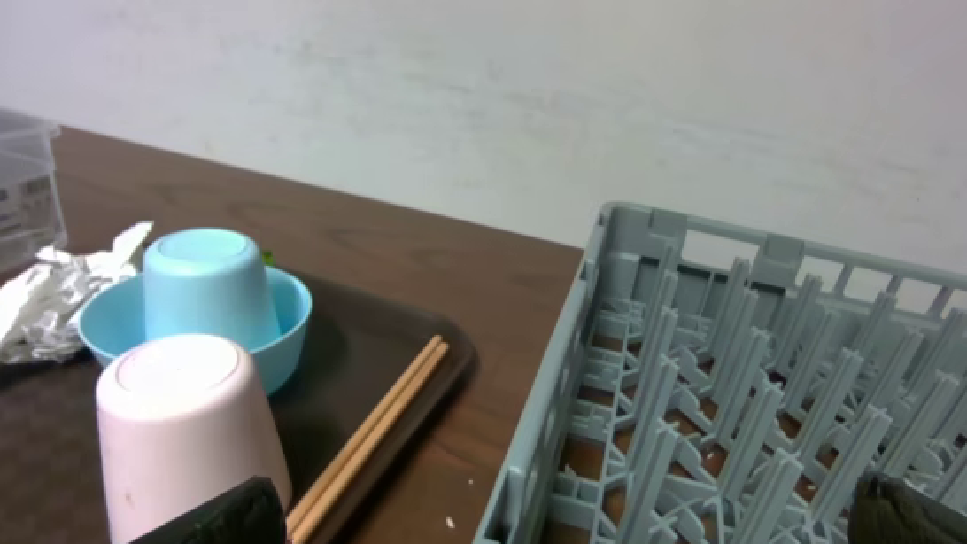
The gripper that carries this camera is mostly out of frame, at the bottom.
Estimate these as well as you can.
Along the gripper's pointing direction, the light blue bowl at (112,328) lies ahead of the fingertips by 20.9 centimeters.
Depth-wise, along the approach, the white cup at (188,426) lies in front of the fingers by 10.4 centimeters.
Ignoring sideways offset, the black tray at (369,334) is ahead of the fingertips along the approach axis by 30.1 centimeters.
Aligning the TCP with the light blue bowl at (112,328) requires a shift to the left.
With respect to the gripper tips, the lateral displacement of the white cup at (188,426) is 13.8 centimeters to the left.
